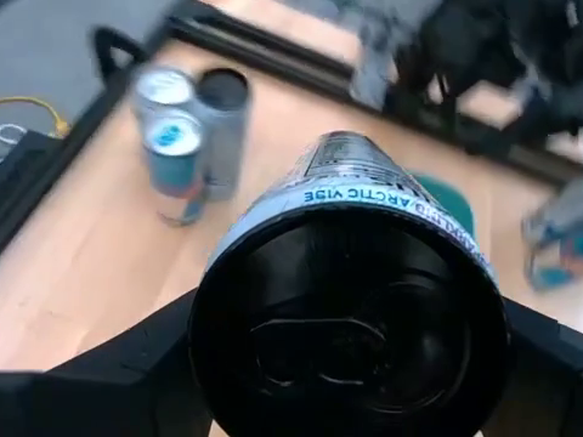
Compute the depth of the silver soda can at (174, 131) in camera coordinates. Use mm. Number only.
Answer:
349
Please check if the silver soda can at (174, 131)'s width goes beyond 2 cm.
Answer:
yes
